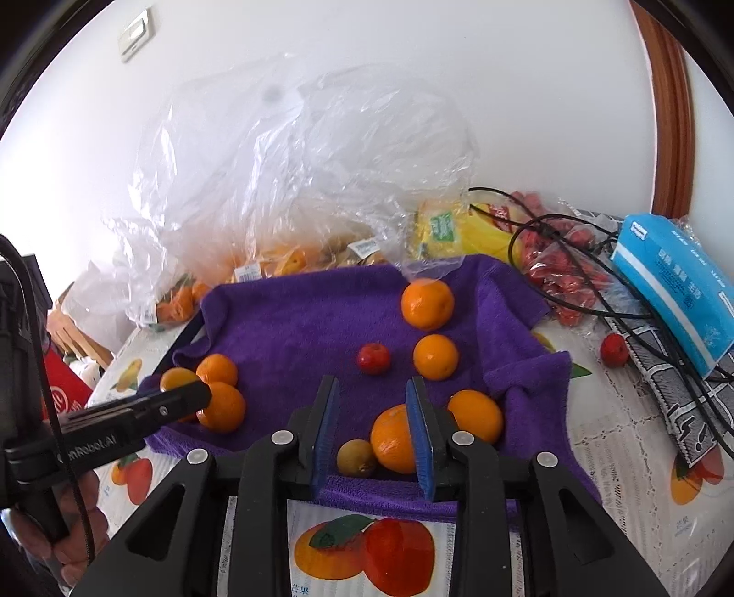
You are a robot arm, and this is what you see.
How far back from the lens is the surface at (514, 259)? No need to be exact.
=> About 24 cm.
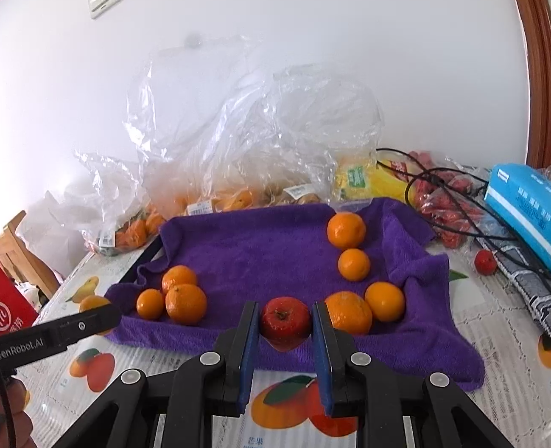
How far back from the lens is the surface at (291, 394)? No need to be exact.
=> About 17 cm.
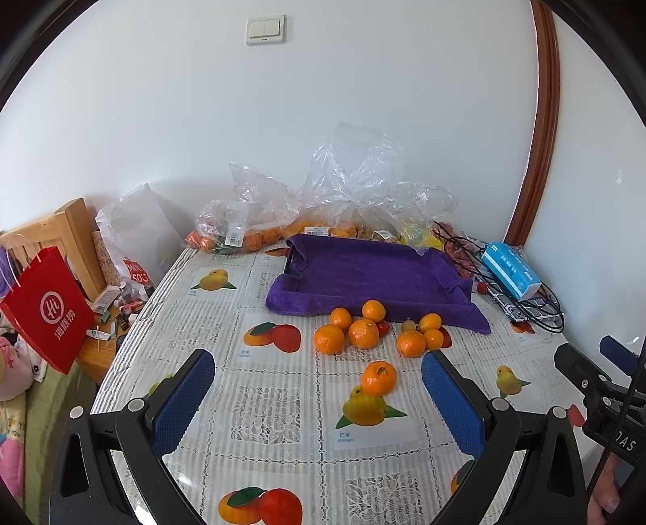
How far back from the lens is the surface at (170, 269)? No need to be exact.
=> About 46 cm.
